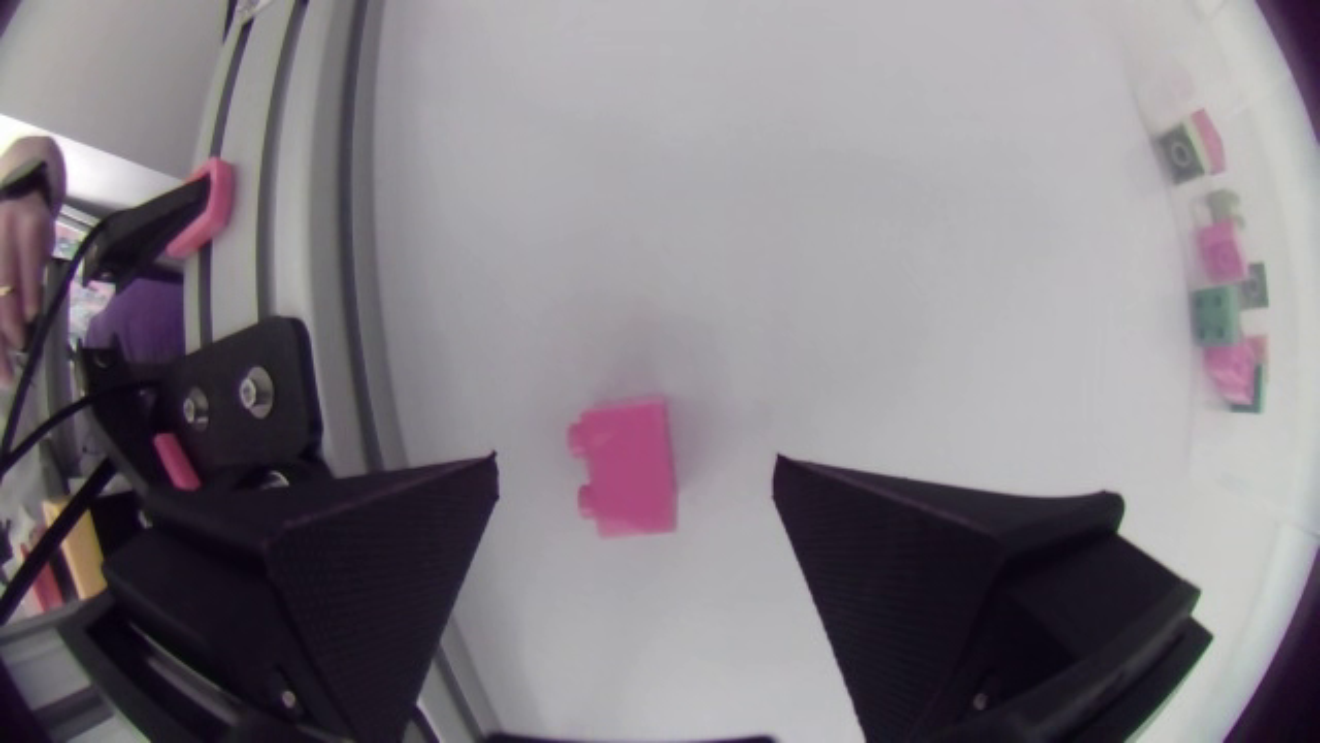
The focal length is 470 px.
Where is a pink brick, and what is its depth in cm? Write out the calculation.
Pixel: (625, 465)
Endpoints: (616, 403), (629, 535)
Size in the image = sqrt((629 - 616)^2 + (535 - 403)^2) = 133 px
Physical size ≈ 3.2 cm
Depth = focal length * physical size / size in the image = 470 * 3.2 / 133 = 11.3 cm
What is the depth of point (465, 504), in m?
0.085
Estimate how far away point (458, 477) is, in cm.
8.2
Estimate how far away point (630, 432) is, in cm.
10.7
